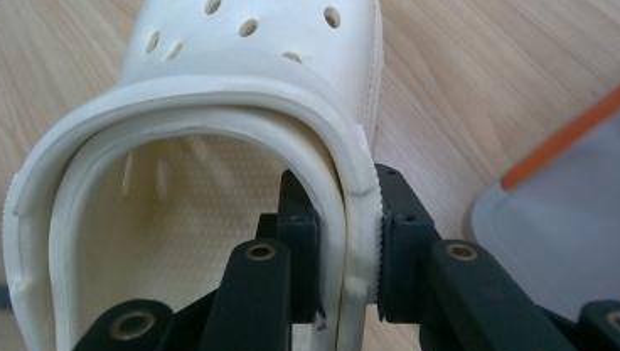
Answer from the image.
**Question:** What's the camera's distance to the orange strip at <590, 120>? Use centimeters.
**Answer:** About 14.9 centimeters.

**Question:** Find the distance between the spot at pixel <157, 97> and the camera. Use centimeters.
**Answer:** I'd estimate 7.2 centimeters.

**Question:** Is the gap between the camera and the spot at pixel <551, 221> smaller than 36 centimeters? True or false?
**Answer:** true

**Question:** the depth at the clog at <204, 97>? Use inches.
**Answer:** Roughly 2.9 inches from the viewpoint.

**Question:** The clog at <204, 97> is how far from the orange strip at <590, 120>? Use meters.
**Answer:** Around 0.156 meters, point to point.

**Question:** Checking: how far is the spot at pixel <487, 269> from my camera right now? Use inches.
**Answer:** Maybe 2.6 inches.

